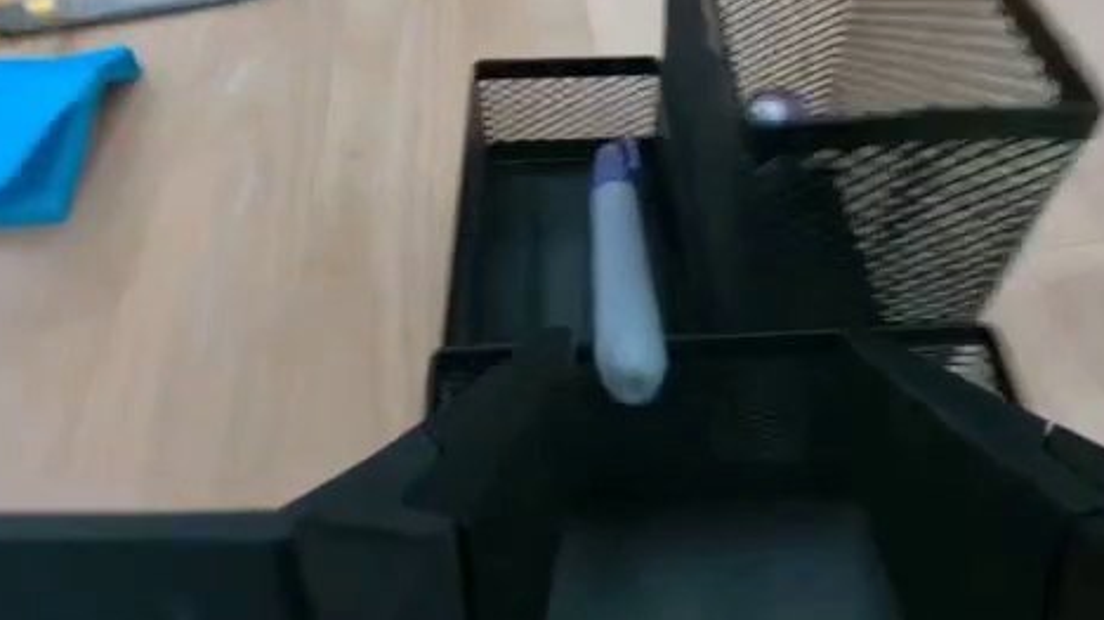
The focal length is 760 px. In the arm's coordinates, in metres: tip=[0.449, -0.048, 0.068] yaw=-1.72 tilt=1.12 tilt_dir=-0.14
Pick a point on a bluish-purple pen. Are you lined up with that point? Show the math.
Bluish-purple pen: pixel (621, 274)
Where the gripper would land, going straight down: (678, 544)
Offset right in the image ~ -0.012 m
Offset up in the image ~ 0.026 m
Image right, in the arm's axes = (cos(yaw), sin(yaw)) = (cos(-1.72), sin(-1.72)) = (-0.149, -0.989)
Image up, in the arm's axes = (-sin(yaw), cos(yaw)) = (0.989, -0.149)
Move = offset right * image right + offset up * image up = -0.012 * (-0.149, -0.989) + 0.026 * (0.989, -0.149) = (0.028, 0.008) m
New position = tip + move = (0.449, -0.048) + (0.028, 0.008) = (0.477, -0.040) m
Length of the move = sqrt(0.028**2 + 0.008**2) = 0.029 m
Lined up (within 0.02 m)? 0.029 >= 0.02, so no
